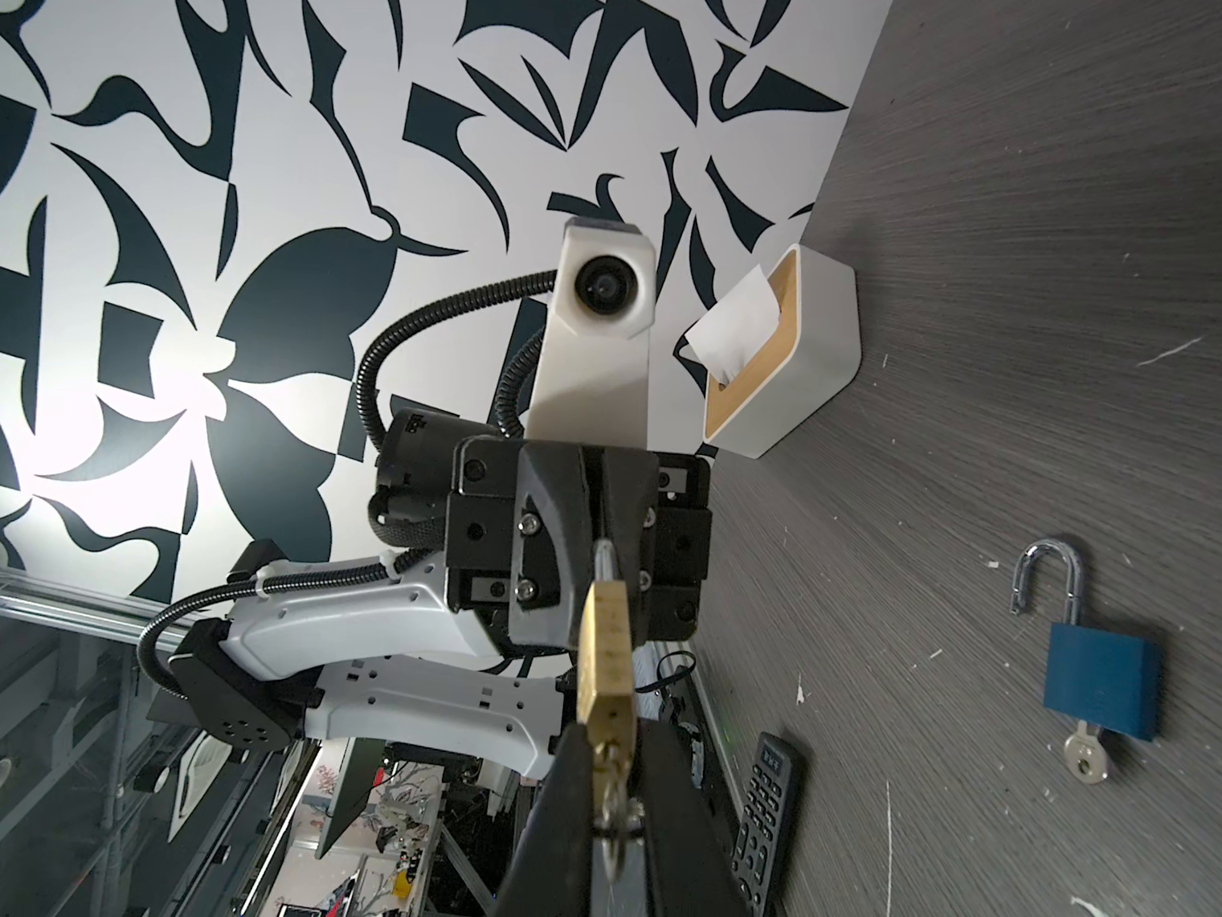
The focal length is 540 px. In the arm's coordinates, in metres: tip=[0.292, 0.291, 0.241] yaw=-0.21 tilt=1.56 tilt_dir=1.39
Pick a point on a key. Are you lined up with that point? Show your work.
Key: at (611, 813)
Going straight down, the gripper lands: right of the image
Error right in the image ≈ 0.002 m
Error up in the image ≈ -0.011 m
Image right, in the arm's axes = (cos(yaw), sin(yaw)) = (cos(-0.21), sin(-0.21)) = (0.978, -0.208)
Image up, in the arm's axes = (-sin(yaw), cos(yaw)) = (0.208, 0.978)
Move = error right × image right + error up × image up = 0.002 × (0.978, -0.208) + (-0.011) × (0.208, 0.978) = (0.000, -0.011) m
Goal = tip + move = (0.292, 0.291) + (0.000, -0.011) = (0.292, 0.280) m
Distance to move = √(0.000² + (-0.011)²) = 0.011 m
Lined up (within 0.02 m)? 0.011 < 0.02, so yes
